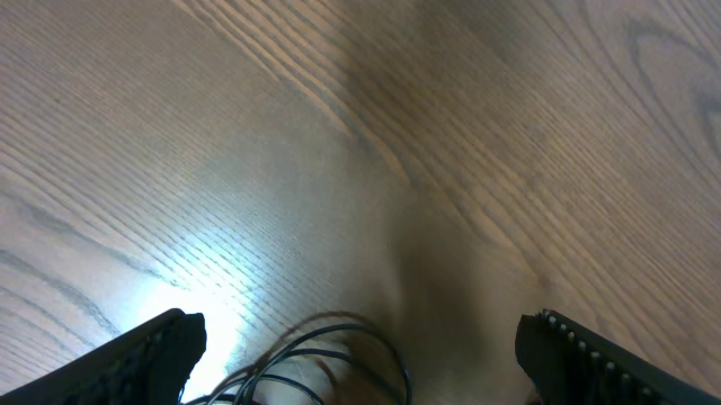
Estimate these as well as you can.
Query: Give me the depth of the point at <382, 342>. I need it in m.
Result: 0.333 m.
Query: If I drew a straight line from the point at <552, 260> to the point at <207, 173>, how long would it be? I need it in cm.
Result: 32.7 cm.
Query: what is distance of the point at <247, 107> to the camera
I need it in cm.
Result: 29.9 cm.
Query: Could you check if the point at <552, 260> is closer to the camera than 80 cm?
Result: Yep.
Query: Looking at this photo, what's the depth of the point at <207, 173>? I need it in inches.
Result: 11.7 in.
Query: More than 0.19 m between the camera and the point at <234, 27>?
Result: Yep.
